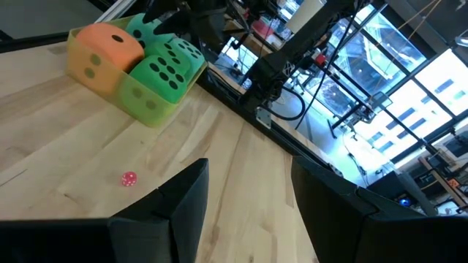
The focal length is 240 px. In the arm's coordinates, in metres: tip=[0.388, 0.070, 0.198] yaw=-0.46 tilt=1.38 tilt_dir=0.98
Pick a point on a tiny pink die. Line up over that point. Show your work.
Tiny pink die: pixel (129, 179)
Where the gripper would land: below the image
Offset right in the image ≈ -0.039 m
Offset up in the image ≈ 0.133 m
Image right, in the arm's axes = (cos(yaw), sin(yaw)) = (cos(-0.46), sin(-0.46)) = (0.896, -0.444)
Image up, in the arm's axes = (-sin(yaw), cos(yaw)) = (0.444, 0.896)
Move = offset right × image right + offset up × image up = -0.039 × (0.896, -0.444) + 0.133 × (0.444, 0.896) = (0.024, 0.136) m
New position = tip + move = (0.388, 0.070) + (0.024, 0.136) = (0.412, 0.206) m
Distance to move = √(0.024² + 0.136²) = 0.138 m
Lined up before moving (within 0.02 m)? 0.138 ≥ 0.02, so no
